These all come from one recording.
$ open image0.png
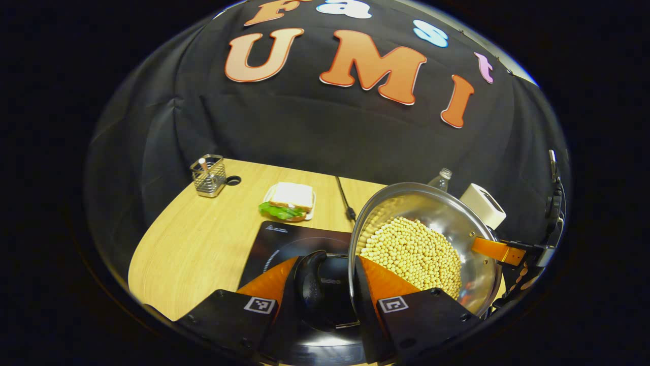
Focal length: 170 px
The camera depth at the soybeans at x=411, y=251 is 19.1 centimeters.
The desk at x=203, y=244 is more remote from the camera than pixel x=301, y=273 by 16.9 centimeters.
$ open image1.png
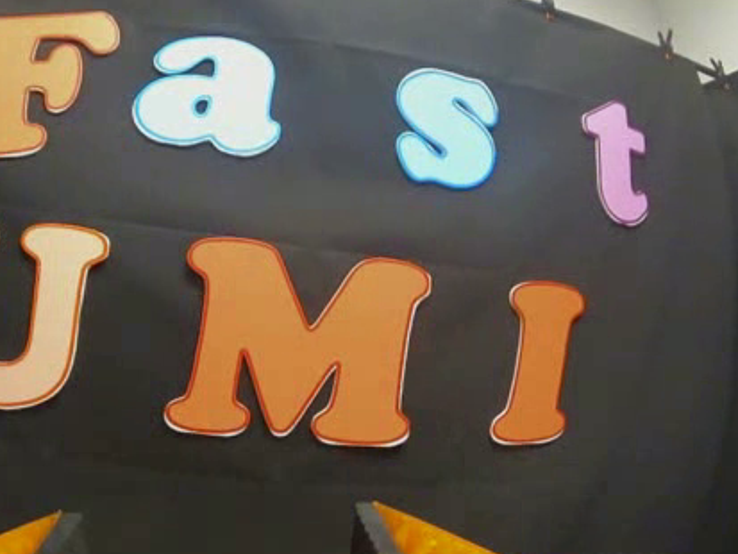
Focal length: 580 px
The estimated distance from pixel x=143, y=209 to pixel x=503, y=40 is 78.8 centimeters.
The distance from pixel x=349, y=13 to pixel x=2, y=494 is 106.0 centimeters.
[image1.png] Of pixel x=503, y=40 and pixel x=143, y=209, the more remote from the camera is pixel x=503, y=40.
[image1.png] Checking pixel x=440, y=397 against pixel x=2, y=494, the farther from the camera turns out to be pixel x=440, y=397.
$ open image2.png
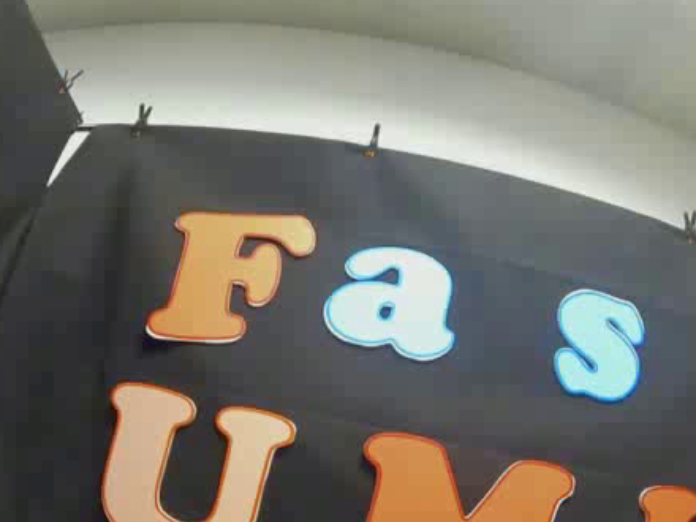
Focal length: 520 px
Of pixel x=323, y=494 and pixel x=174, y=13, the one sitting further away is pixel x=174, y=13.
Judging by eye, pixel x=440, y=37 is 287.9 centimeters from the camera.
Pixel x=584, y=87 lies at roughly 282.1 centimeters from the camera.
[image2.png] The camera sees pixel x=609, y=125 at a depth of 267.7 centimeters.
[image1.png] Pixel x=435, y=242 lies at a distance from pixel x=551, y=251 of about 22.5 centimeters.
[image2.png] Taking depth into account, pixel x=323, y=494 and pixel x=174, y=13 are 378.3 centimeters apart.
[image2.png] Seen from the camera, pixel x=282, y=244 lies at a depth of 96.0 centimeters.
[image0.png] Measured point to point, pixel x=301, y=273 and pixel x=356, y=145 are 61.0 centimeters apart.
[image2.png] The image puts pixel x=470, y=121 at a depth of 257.0 centimeters.
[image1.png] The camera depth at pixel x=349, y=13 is 93.6 centimeters.
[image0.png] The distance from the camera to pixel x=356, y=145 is 64.1 centimeters.
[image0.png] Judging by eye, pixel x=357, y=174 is 73.3 centimeters from the camera.
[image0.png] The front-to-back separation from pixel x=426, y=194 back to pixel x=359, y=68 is 19.5 centimeters.
